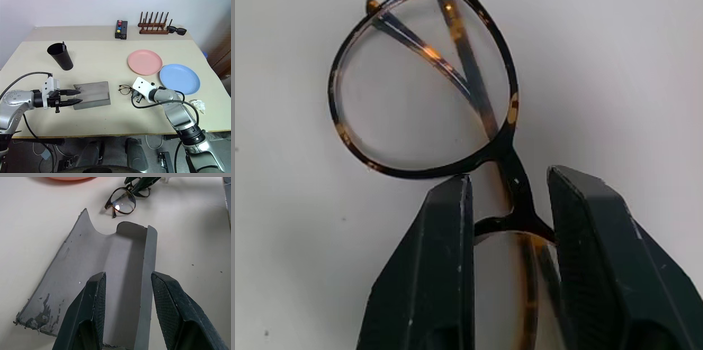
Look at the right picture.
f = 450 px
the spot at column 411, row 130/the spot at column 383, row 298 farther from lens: the spot at column 411, row 130
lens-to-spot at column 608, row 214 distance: 0.075 m
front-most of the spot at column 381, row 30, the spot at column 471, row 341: the spot at column 471, row 341
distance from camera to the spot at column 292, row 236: 0.109 m
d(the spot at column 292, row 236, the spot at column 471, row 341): 0.061 m
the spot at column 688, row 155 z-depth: 0.165 m
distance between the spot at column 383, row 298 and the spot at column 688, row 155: 0.139 m
